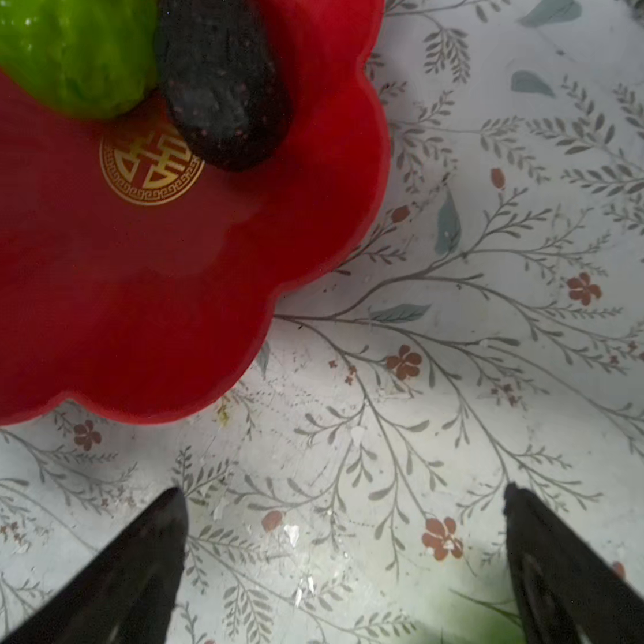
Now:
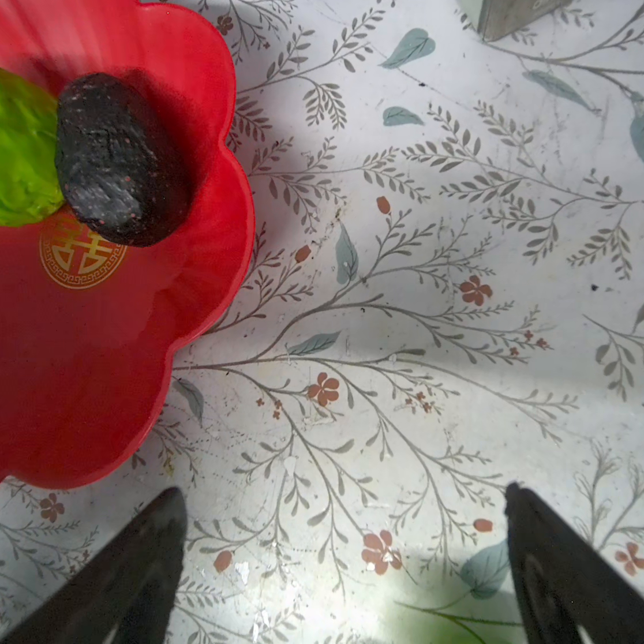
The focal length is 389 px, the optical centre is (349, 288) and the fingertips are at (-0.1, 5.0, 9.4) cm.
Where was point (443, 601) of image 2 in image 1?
[500, 597]
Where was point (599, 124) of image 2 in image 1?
out of view
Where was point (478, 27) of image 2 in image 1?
[638, 1]
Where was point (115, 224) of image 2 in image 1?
[217, 139]
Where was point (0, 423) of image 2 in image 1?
[45, 337]
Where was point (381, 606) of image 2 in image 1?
[435, 592]
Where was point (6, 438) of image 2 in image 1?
[54, 355]
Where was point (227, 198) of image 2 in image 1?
[346, 135]
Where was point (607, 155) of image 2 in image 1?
out of view
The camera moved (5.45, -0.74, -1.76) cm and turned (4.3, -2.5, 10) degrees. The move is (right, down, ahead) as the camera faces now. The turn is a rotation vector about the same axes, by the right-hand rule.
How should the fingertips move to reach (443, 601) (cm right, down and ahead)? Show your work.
Match in image 1: (500, 597)
Lens distortion: small
Corrected for the turn = (500, 597) rotated by (-4.3, 2.5, -10) degrees = (589, 619)
Shift in x = 589 - 443 = 146 px
Pixels from centre = 589 - 349 = 240 px
Depth = (focal length · move right - pixels from centre · move ahead) / shift = (389 · 5.45 - 240 · (-1.76)) / 146 = (2120.05 - (-422.4)) / 146 = 2542.45 / 146 = 17.4 cm
Right of the camera ≈ 4.3 cm
Down from the camera ≈ 13.1 cm
From the fingertips = (right, down, depth) - fingertips = (4.3, 13.1, 17.4) - (-0.1, 5.0, 9.4) = (4.4, 8.1, 8.0) cm
Would the fingertips close on that exact spot? no
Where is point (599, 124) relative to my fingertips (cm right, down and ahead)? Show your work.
Match in image 1: out of view, so can't triangulate
Depth by eye ≈ 19.9 cm
Right of the camera ≈ 12.9 cm
Down from the camera ≈ -7.9 cm
From the fingertips = (right, down, depth) - fingertips = (12.9, -7.9, 19.9) - (-0.1, 5.0, 9.4) = (13.0, -12.9, 10.5) cm
Would the fingertips close on that exact spot? no
